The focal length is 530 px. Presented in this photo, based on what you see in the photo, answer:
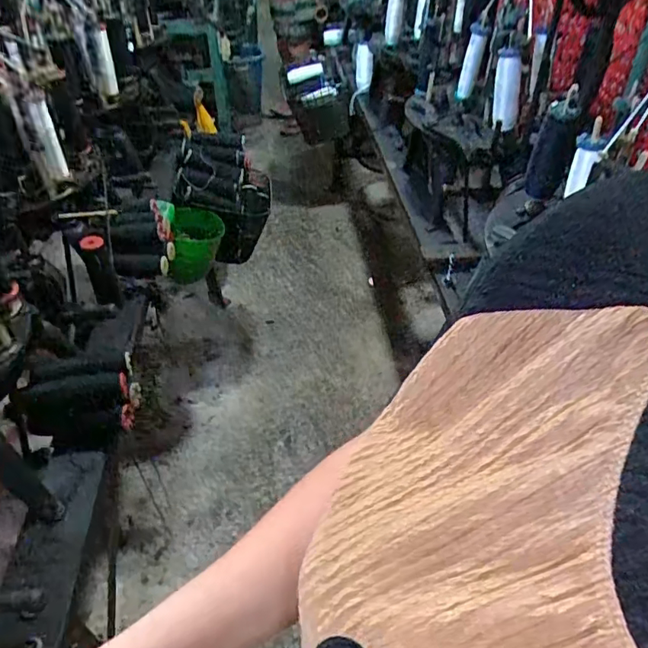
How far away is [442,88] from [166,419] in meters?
1.19

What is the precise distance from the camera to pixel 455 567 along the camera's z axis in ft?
0.70

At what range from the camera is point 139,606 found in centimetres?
124.6

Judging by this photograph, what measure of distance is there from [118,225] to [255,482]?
2.527 ft

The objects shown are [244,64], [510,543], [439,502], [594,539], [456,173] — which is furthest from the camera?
[244,64]

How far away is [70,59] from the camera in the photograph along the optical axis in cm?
149.7

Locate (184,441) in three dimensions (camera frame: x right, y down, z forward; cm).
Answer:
(-40.6, 34.3, 155.7)

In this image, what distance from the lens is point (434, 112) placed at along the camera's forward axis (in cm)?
120.4

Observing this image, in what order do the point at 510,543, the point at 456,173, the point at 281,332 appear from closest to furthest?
the point at 510,543, the point at 456,173, the point at 281,332

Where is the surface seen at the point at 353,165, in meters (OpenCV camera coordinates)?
(0.116, -0.626, 2.113)

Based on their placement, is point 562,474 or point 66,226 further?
point 66,226

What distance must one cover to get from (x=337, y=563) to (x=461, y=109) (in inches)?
41.58

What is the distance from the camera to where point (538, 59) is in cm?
104.7

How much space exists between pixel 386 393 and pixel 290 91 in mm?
943

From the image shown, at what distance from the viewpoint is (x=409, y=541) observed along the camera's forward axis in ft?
0.76

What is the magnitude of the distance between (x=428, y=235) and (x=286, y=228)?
3.369ft

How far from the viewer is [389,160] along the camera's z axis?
4.345ft

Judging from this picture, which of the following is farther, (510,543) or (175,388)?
(175,388)

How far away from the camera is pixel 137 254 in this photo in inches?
43.46

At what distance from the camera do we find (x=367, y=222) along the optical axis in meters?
2.20

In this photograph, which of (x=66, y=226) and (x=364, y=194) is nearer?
(x=66, y=226)

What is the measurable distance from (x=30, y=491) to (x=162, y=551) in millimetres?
716

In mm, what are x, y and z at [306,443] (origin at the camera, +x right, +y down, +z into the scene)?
(-49, 344, 1540)
